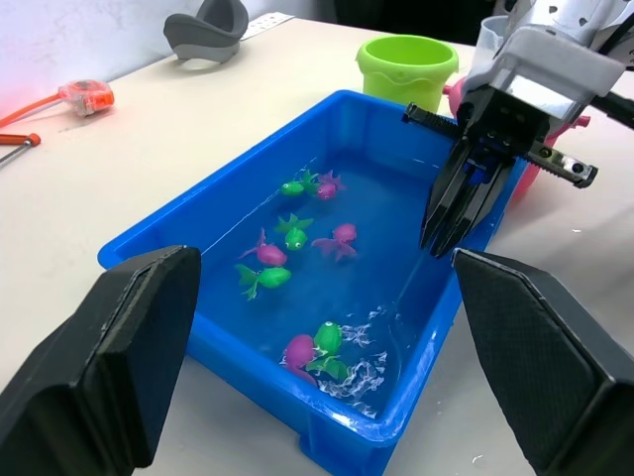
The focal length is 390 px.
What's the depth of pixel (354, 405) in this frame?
22.0 cm

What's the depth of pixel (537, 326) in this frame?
6.7 cm

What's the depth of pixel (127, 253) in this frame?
23.6 cm

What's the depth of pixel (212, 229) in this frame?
29.2 cm

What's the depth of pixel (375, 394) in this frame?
22.3 cm

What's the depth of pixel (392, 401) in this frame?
16.5 cm

